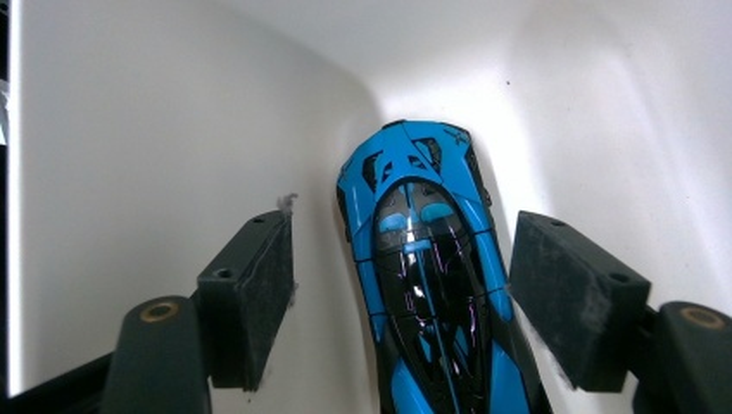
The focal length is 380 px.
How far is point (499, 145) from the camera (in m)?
0.190
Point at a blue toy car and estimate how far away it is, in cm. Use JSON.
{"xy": [453, 352], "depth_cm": 15.0}
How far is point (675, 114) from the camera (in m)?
0.170
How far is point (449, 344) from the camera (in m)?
0.150
